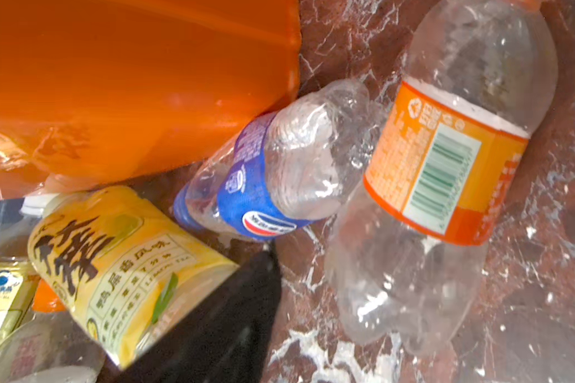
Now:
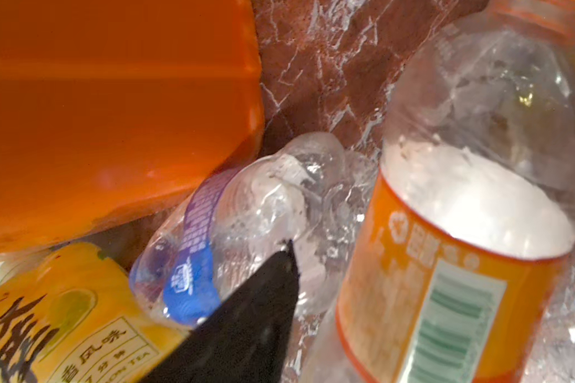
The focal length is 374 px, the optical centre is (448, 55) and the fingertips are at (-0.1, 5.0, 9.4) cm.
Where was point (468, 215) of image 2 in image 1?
[459, 102]
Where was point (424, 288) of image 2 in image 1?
[429, 142]
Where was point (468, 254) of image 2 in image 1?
[458, 120]
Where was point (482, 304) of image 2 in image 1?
[465, 154]
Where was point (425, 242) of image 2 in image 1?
[432, 114]
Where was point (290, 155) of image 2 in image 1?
[330, 89]
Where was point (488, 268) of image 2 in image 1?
[470, 130]
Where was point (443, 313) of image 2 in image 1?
[439, 158]
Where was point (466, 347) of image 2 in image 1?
[452, 182]
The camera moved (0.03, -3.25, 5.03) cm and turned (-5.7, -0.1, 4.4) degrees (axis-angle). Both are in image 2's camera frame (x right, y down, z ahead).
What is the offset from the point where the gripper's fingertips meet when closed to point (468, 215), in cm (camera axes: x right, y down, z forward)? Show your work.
In image 1: (459, 102)
Lens distortion: small
Corrected for the turn = (459, 102) rotated by (5.7, 0.1, -4.4) degrees = (462, 64)
Disparity in y = 64 - 215 = -151 px
Pixels from centre = 64 - 55 = 9 px
Depth = (focal length * move down - pixels from centre * move ahead) / disparity = (374 * (-3.25) - 9 * 5.03) / (-151) = (-1215.5 - 45.27) / (-151) = -1260.77 / (-151) = 8.3 cm
Right of the camera: about 0.4 cm
Down from the camera: about 3.4 cm
From the fingertips = (right, down, depth) - fingertips = (0.4, 3.4, 8.3) - (-0.1, 5.0, 9.4) = (0.5, -1.6, -1.1) cm
If I closed now, would that point be between the fingertips? no
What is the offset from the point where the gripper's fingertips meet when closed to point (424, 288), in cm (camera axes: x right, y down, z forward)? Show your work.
In image 1: (429, 142)
Lens distortion: small
Corrected for the turn = (429, 142) rotated by (5.7, 0.1, -4.4) degrees = (435, 105)
Disparity in y = 105 - 288 = -183 px
Pixels from centre = 105 - 55 = 50 px
Depth = (focal length * move down - pixels from centre * move ahead) / disparity = (374 * (-3.25) - 50 * 5.03) / (-183) = (-1215.5 - 251.5) / (-183) = -1467 / (-183) = 8.0 cm
Right of the camera: about -0.5 cm
Down from the camera: about 4.7 cm
From the fingertips = (right, down, depth) - fingertips = (-0.5, 4.7, 8.0) - (-0.1, 5.0, 9.4) = (-0.4, -0.3, -1.4) cm
If I closed now, would that point be between the fingertips? yes
